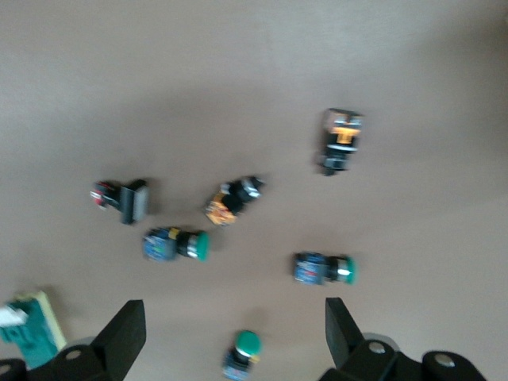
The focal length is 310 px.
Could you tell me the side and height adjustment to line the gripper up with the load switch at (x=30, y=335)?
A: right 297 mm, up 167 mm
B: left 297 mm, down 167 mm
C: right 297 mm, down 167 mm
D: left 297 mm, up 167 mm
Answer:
B
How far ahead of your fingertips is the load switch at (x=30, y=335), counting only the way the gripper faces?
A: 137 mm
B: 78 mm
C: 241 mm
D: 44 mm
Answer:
C
